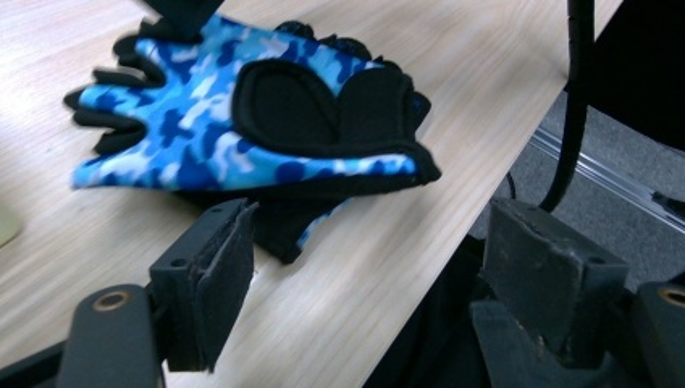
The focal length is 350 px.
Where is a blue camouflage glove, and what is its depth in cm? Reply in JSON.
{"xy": [246, 112], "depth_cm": 11.3}
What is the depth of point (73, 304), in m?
0.11
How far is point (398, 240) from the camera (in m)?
0.13
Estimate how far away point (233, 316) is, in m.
0.08
